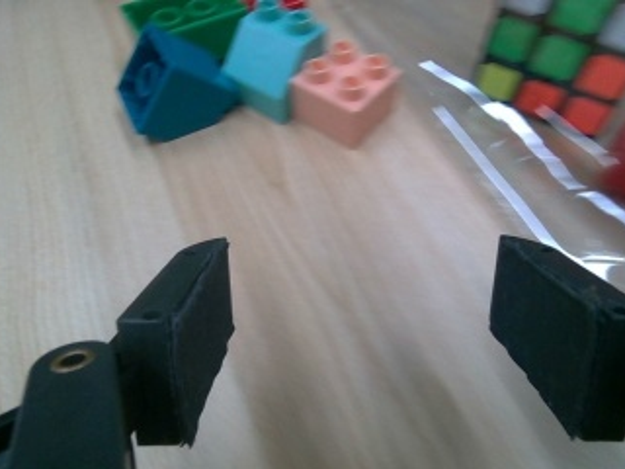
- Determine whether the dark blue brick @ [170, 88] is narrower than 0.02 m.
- no
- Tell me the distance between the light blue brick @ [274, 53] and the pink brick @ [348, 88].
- 0.035 m
